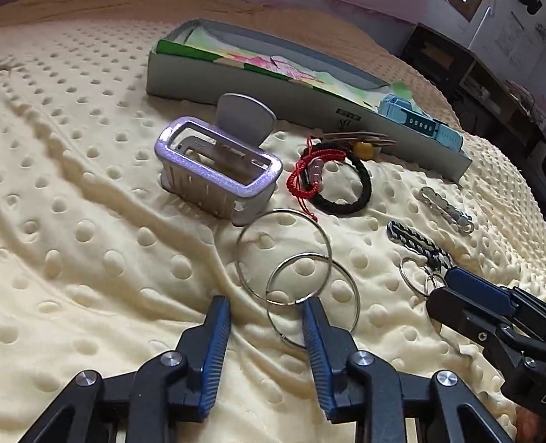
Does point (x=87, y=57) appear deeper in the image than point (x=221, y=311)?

Yes.

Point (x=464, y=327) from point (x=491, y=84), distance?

138.5 cm.

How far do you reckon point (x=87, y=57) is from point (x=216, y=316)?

27.8 cm.

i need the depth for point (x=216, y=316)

10.0 cm.

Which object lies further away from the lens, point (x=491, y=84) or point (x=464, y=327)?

Point (x=491, y=84).

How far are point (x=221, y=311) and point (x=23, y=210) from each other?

10.8 cm.

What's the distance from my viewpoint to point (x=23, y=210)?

9.9 cm.

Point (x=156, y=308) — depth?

10.3 cm.

